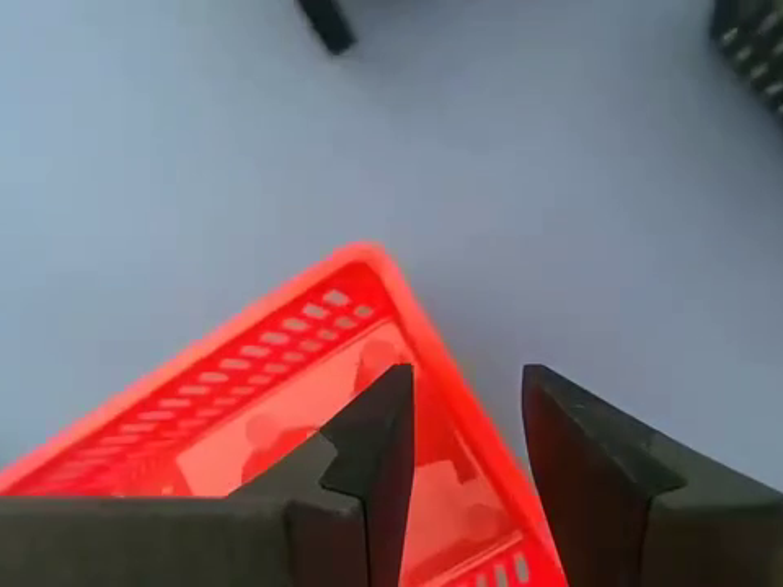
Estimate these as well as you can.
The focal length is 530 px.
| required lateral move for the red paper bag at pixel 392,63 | Not in the image. |
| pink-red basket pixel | 266,426 |
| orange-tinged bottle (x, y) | Not in the image. |
